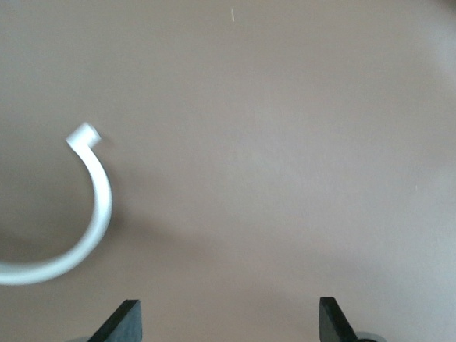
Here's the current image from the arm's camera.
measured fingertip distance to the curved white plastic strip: 0.264 m.
